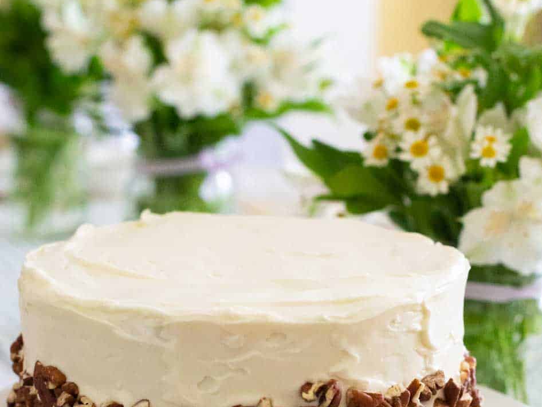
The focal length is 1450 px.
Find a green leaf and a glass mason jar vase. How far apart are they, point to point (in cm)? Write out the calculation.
Green leaf: at (322, 156), depth ≈ 102.4 cm
Glass mason jar vase: at (512, 332), depth ≈ 97.5 cm
Gap across the image ≈ 17.9 cm
Depth gap = 102.4 − 97.5 = 4.9 cm
Distance = √(gap across the image² + depth gap²) = √(17.9² + 4.9²) = 18.6 cm
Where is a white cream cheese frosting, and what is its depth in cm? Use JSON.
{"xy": [239, 309], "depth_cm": 72.7}
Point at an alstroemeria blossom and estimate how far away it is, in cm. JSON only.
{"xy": [520, 225], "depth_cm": 91.5}
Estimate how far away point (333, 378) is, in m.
0.743
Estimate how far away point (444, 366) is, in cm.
78.9
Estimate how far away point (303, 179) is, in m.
1.054
